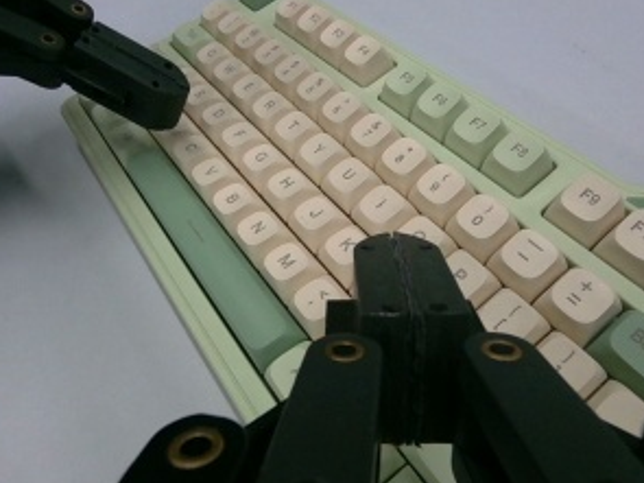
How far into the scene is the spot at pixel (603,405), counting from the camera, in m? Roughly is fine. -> Roughly 0.11 m.
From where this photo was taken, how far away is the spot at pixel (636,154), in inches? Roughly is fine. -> Somewhere near 7 in.
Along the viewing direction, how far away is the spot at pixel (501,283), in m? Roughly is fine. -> Depth: 0.14 m.
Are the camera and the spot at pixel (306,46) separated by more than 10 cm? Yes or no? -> Yes.
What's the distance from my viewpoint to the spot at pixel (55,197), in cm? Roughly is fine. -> 24 cm from the camera.
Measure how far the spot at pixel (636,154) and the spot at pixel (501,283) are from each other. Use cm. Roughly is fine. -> My estimate is 10 cm.
